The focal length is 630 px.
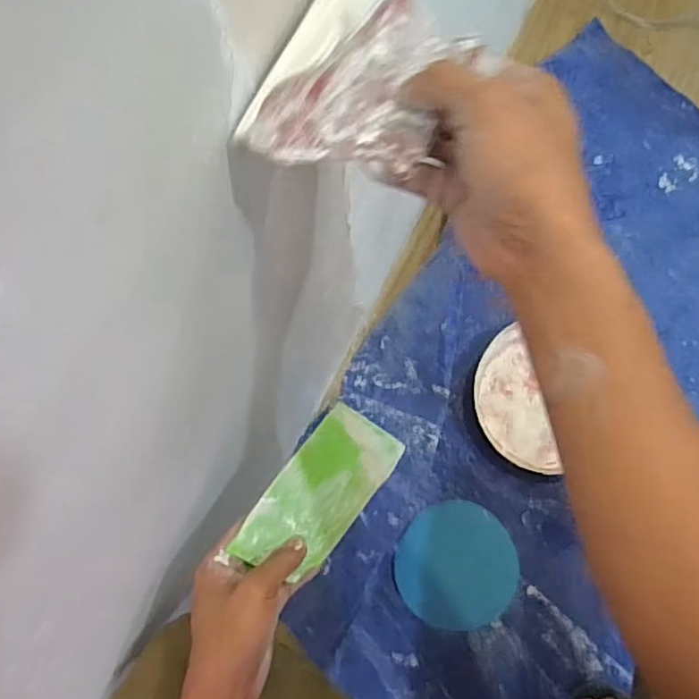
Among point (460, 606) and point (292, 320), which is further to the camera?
point (460, 606)

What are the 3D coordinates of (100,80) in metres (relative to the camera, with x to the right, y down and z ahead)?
(-0.095, -0.104, 0.253)

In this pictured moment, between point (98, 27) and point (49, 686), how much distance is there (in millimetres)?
402

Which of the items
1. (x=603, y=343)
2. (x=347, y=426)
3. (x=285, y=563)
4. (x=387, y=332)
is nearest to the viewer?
(x=603, y=343)

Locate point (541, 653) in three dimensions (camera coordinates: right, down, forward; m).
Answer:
(0.231, 0.364, 0.735)

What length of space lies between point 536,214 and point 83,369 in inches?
9.00

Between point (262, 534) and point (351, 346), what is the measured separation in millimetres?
401

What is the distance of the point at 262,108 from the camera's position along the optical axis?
354 mm

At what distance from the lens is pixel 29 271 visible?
0.853 ft

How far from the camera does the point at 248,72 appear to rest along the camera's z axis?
1.138ft

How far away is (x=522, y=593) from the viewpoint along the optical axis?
29.86 inches

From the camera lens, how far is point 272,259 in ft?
1.607

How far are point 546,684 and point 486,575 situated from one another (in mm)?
138

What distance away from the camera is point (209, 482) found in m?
0.566

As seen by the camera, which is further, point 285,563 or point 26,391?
point 285,563

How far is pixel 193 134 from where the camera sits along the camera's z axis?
1.071 feet

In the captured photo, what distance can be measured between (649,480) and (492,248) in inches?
5.25

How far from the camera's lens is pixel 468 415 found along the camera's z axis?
808mm

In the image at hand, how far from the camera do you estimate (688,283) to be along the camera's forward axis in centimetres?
88.9

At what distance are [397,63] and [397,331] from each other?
52.3cm

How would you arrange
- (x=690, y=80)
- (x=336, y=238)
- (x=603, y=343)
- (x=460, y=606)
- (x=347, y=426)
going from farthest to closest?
(x=690, y=80), (x=460, y=606), (x=336, y=238), (x=347, y=426), (x=603, y=343)

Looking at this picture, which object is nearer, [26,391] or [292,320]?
[26,391]

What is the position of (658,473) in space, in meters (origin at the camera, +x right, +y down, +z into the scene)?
(0.146, 0.059, 0.288)
